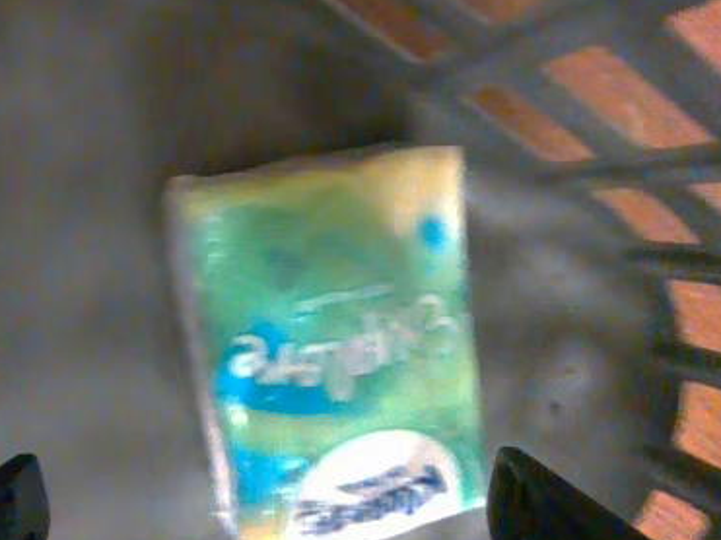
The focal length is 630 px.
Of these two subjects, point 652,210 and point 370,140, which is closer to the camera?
point 370,140

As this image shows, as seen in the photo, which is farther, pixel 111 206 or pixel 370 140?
pixel 370 140

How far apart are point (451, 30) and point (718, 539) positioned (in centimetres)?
19.7

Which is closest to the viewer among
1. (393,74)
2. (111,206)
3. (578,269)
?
(111,206)

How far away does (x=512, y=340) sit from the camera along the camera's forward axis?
0.20 meters

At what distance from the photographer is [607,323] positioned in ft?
0.69

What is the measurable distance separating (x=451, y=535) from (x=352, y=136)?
0.13m

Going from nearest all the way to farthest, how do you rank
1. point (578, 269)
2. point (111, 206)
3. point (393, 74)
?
point (111, 206) → point (393, 74) → point (578, 269)

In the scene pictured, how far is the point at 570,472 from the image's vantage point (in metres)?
0.21

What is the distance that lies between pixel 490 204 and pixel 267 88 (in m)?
0.07

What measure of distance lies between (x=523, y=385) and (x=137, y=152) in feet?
0.44

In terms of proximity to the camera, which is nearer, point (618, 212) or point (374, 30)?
point (374, 30)

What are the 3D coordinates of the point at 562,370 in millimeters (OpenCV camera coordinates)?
(62, 31, 207)

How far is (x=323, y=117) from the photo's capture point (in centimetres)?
16.9

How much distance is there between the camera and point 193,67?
0.15 meters

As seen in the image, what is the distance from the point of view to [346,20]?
167 mm

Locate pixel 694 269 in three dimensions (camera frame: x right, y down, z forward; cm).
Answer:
(10.6, 0.0, 21.8)

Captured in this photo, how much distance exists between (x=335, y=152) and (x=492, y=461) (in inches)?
4.21

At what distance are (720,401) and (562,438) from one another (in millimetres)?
60

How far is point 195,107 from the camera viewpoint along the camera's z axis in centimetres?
15.6

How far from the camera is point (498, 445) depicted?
0.668 feet

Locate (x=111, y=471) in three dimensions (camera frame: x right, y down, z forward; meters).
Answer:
(-0.067, 0.054, 0.162)

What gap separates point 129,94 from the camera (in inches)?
5.91
